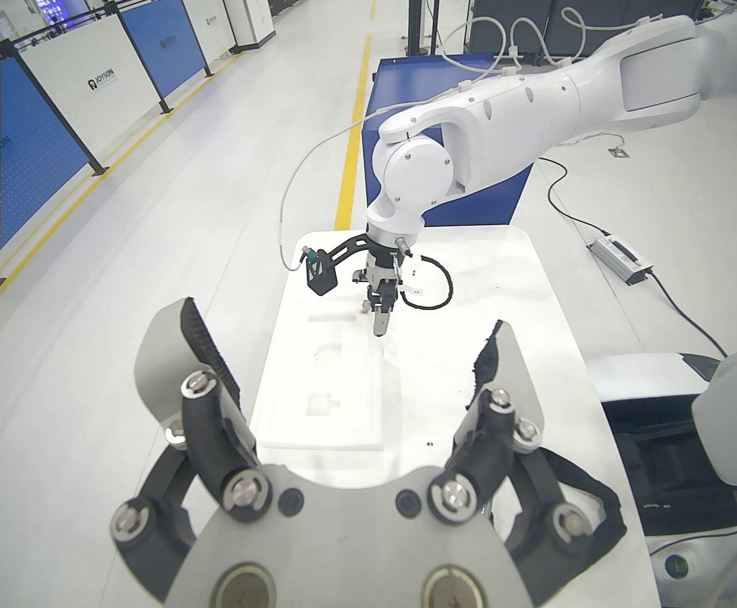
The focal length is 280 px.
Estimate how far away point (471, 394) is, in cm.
47.1
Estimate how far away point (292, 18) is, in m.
5.538
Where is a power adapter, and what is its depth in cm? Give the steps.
Pixel: (630, 266)
Opposite edges: (599, 238), (645, 279)
Size in the image = sqrt((645 - 599)^2 + (279 - 238)^2) = 62 px
True size ≈ 28.2 cm
Distance from the camera = focal length * true size / size in the image = 280 * 28.2 / 62 = 127.4 cm
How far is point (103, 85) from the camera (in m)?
2.480
